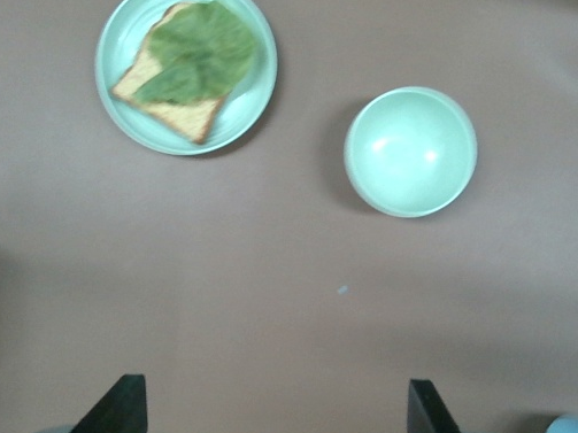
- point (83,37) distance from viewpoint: 0.533m.
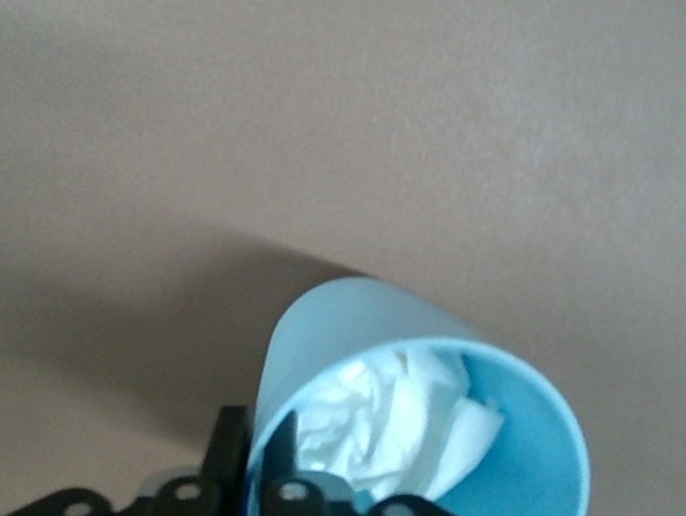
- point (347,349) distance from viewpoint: 0.146m.
